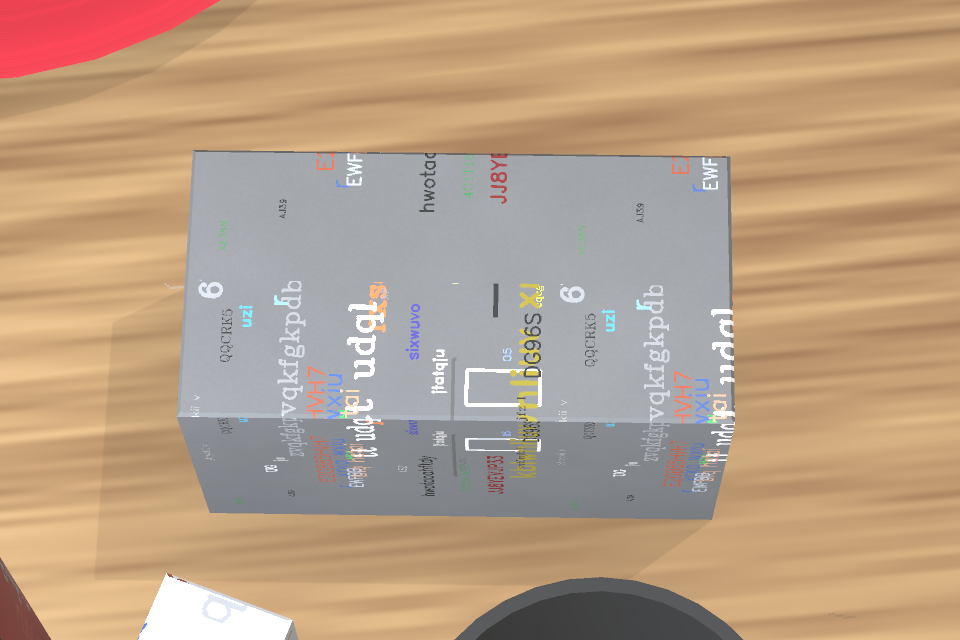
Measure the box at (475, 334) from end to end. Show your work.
Real size ≈ 12.1 cm
Opposite edges: (182, 330), (733, 338)
Apparent size = √((733 - 182)² + (338 - 330)²) = 551 px
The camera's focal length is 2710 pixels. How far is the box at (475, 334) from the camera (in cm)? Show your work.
Distance = focal length × real size / apparent size = 2710 × 12.1 / 551 = 59.5 cm
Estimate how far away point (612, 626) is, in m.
0.572
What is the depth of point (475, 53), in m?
0.703
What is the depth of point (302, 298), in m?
0.600
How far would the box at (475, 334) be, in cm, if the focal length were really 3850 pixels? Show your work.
Distance = focal length × real size / apparent size = 3850 × 12.1 / 551 = 84.5 cm
